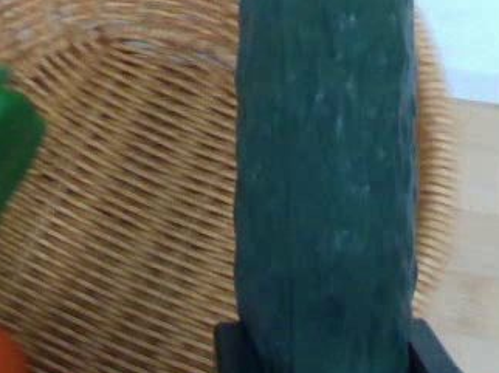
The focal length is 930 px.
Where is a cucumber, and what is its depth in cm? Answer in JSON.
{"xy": [324, 206], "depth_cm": 16.5}
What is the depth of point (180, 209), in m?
0.38
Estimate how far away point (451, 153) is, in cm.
29.7
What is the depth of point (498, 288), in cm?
35.2
